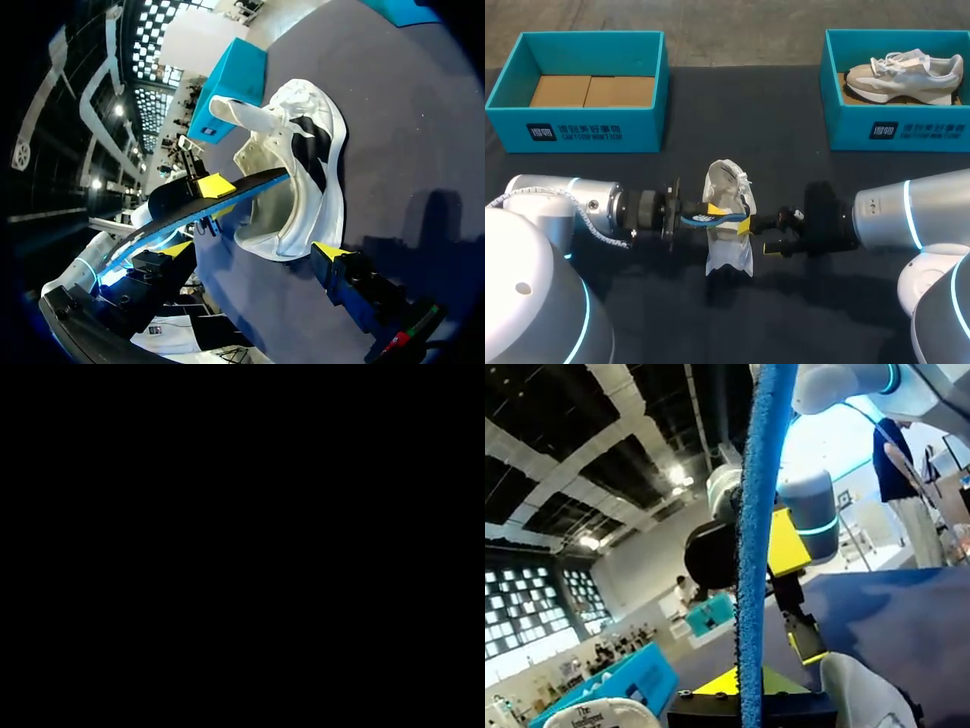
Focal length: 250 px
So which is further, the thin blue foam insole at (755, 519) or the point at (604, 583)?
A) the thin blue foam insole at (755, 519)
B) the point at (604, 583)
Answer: B
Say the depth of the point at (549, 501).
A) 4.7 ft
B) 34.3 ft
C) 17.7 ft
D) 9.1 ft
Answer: C
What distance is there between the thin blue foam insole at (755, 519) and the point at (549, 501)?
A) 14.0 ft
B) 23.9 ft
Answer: B
